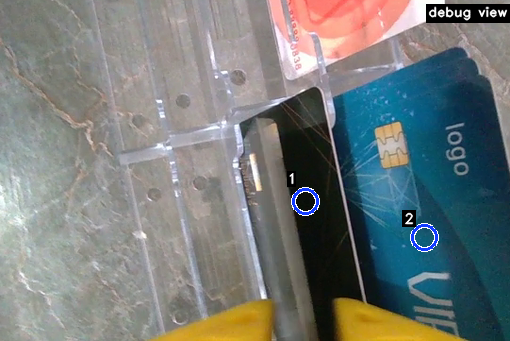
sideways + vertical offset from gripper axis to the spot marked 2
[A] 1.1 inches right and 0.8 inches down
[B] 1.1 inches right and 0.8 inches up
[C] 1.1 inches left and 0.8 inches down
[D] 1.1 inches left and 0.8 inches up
B
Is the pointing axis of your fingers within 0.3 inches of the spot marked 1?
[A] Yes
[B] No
B
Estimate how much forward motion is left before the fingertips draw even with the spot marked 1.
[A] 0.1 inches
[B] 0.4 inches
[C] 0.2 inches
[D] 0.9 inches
D
